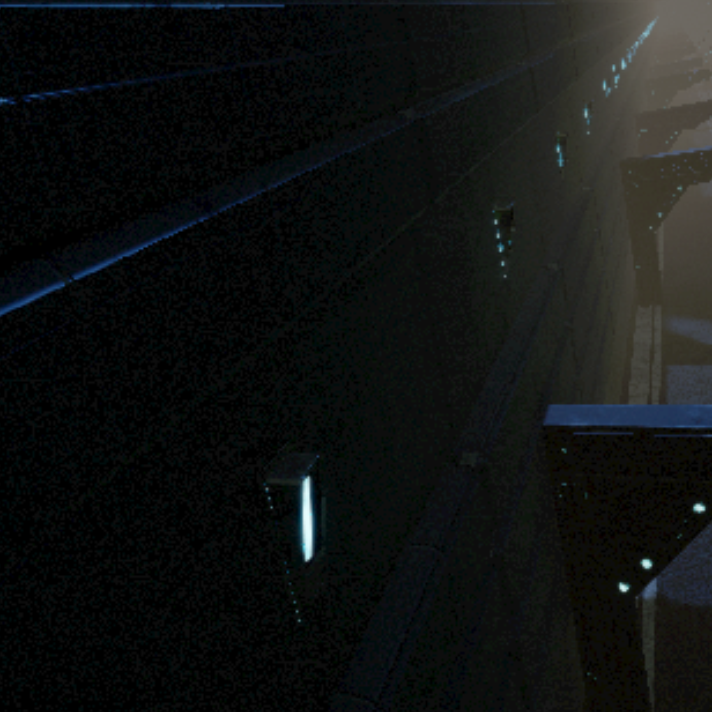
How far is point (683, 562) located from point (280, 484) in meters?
12.8

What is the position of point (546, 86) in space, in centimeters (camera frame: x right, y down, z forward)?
(307, -446, 1241)

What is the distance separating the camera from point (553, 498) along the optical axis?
1007cm

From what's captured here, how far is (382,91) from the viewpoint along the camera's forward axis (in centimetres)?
529

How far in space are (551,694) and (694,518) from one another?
8.59 feet

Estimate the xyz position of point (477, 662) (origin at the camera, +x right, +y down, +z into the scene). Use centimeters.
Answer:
(90, 241, 661)

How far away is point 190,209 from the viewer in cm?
314

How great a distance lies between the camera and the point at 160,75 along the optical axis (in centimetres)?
286

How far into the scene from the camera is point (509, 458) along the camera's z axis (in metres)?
8.14

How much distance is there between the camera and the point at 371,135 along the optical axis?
5.13 meters

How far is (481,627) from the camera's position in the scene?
22.3 feet

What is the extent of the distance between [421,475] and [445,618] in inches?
40.6

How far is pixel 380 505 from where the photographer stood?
5.44m

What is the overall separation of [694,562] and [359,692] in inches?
458

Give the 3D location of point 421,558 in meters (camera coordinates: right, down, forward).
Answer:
(0.44, 1.47, 5.97)

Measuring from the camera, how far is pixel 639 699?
1106cm

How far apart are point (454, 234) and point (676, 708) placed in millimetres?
8265

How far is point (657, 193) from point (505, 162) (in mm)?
16928
